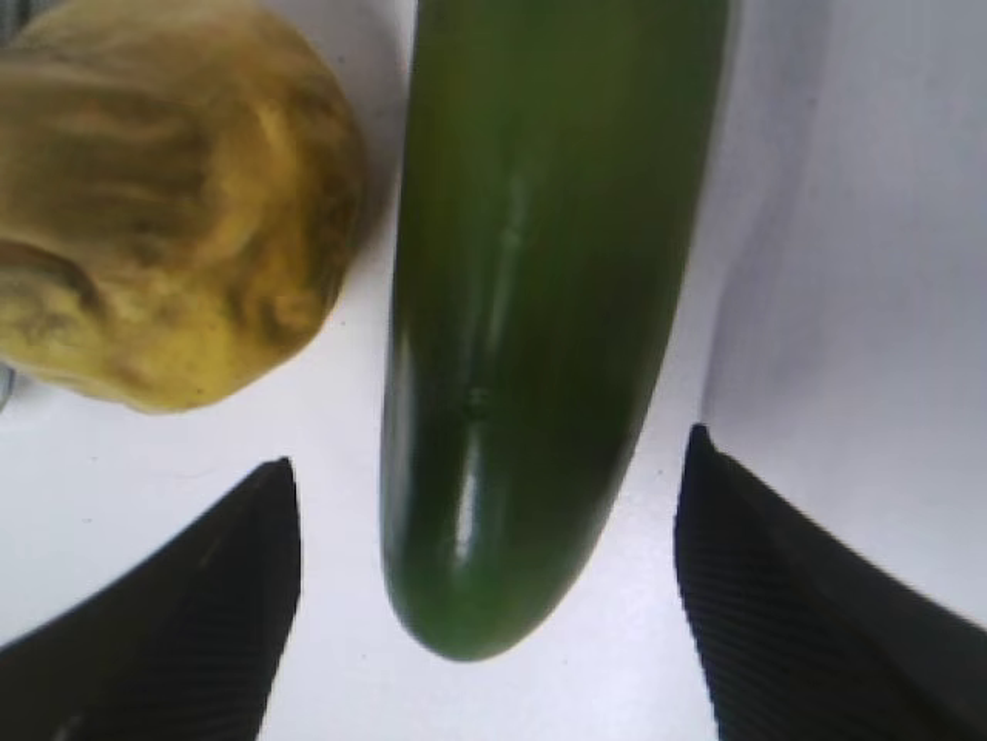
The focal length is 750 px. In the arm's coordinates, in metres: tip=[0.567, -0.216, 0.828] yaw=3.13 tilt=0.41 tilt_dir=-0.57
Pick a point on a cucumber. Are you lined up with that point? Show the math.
Cucumber: pixel (560, 116)
Going straight down, the gripper lands at: (489, 501)
Error right in the image ~ 0.011 m
Error up in the image ~ 0.058 m
Image right, in the arm's axes = (cos(yaw), sin(yaw)) = (cos(3.13), sin(3.13)) = (-1.000, 0.012)
Image up, in the arm's axes = (-sin(yaw), cos(yaw)) = (-0.012, -1.000)
Move = error right * image right + error up * image up = 0.011 * (-1.000, 0.012) + 0.058 * (-0.012, -1.000) = (-0.012, -0.058) m
Goal = tip + move = (0.567, -0.216) + (-0.012, -0.058) = (0.555, -0.274) m
Distance to move = sqrt((-0.012)**2 + (-0.058)**2) = 0.059 m
Lined up (within 0.02 m)? 0.059 >= 0.02, so no
